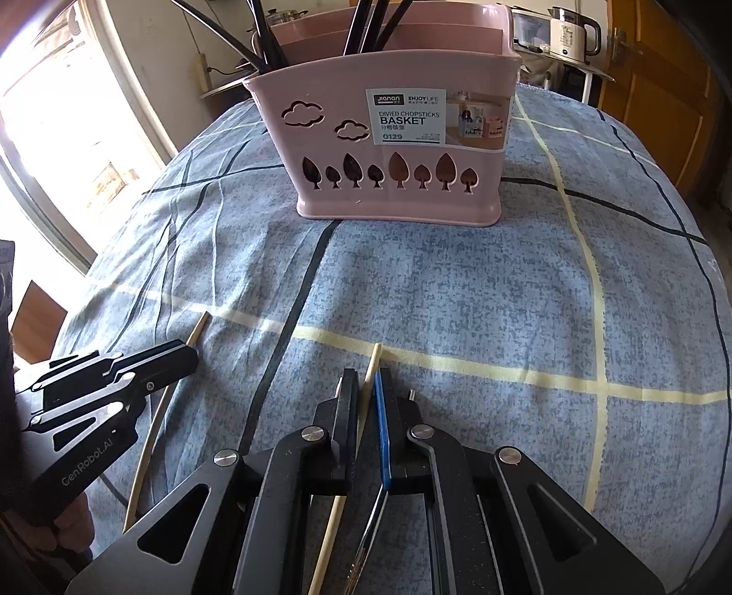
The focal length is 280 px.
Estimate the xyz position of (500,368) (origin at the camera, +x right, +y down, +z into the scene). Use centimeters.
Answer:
(6.3, 2.8, 11.8)

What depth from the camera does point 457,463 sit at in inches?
2.28

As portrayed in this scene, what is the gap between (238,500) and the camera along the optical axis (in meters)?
0.05

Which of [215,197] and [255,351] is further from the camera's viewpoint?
[215,197]

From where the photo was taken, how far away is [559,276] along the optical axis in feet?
0.44

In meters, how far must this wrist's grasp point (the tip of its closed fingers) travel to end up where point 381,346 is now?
0.02

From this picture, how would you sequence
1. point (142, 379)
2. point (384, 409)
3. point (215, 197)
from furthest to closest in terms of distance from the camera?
point (215, 197) > point (142, 379) > point (384, 409)

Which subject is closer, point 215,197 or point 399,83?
point 399,83

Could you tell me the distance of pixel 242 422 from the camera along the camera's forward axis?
0.413ft

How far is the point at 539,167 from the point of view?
0.18 m

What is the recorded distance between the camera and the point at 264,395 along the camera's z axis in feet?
0.43

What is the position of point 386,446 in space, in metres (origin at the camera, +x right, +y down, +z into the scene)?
(0.006, 0.038, 0.070)

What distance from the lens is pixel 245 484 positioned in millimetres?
55

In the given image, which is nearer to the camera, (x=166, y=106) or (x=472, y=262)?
(x=472, y=262)

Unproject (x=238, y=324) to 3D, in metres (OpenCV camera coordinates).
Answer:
(-0.074, 0.010, 0.155)

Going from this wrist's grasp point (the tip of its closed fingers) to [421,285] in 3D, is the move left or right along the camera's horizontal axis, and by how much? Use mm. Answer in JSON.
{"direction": "right", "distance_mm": 29}

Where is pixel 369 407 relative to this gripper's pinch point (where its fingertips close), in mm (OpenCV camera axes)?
(1, 7, -11)

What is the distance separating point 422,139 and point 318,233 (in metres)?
0.09

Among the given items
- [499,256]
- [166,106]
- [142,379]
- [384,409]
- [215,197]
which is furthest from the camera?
[166,106]

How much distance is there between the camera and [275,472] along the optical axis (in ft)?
0.18

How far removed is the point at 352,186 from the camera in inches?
6.60

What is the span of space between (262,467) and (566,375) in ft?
0.43

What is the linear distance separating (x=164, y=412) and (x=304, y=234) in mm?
149

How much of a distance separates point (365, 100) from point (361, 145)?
1.18 inches

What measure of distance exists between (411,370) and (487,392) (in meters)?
0.04

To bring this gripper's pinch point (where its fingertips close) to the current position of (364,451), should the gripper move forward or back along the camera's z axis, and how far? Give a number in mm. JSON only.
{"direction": "back", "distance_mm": 18}

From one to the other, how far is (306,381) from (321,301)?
45 millimetres
